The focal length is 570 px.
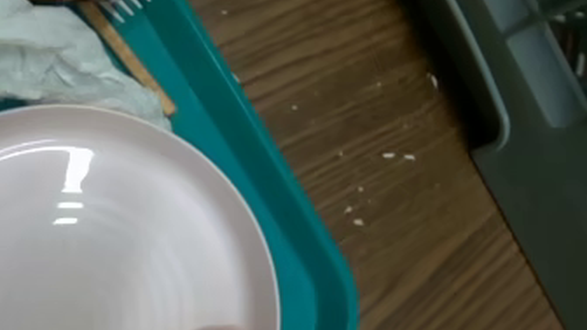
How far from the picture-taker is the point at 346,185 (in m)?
0.308

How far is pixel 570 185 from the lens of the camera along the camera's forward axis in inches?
11.87

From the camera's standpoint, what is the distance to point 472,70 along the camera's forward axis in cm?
31.6

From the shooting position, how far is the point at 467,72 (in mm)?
326

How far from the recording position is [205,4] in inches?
11.43

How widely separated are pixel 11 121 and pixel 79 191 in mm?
43

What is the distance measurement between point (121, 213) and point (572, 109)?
0.211 metres

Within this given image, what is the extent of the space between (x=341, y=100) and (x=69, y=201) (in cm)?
15.1

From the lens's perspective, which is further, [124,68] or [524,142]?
[524,142]

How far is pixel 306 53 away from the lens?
0.309 metres

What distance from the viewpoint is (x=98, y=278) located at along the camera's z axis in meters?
0.247

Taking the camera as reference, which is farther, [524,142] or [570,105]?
[524,142]

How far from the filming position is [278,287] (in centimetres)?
28.1

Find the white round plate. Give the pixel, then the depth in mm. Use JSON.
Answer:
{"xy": [46, 254], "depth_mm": 239}

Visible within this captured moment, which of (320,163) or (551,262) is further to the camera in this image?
(551,262)

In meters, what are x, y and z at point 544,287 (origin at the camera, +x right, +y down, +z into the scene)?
(0.143, 0.072, 0.348)

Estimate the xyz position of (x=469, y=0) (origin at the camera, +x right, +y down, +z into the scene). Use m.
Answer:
(0.081, -0.077, 0.294)

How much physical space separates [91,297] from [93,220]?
3.5cm
